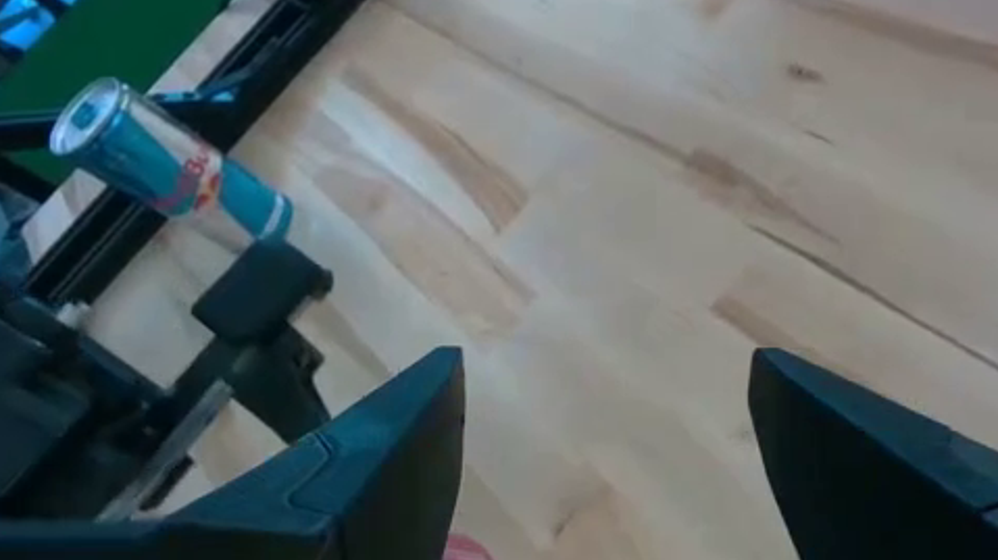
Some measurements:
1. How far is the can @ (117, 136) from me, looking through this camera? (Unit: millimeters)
368
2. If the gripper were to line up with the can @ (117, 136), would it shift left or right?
left
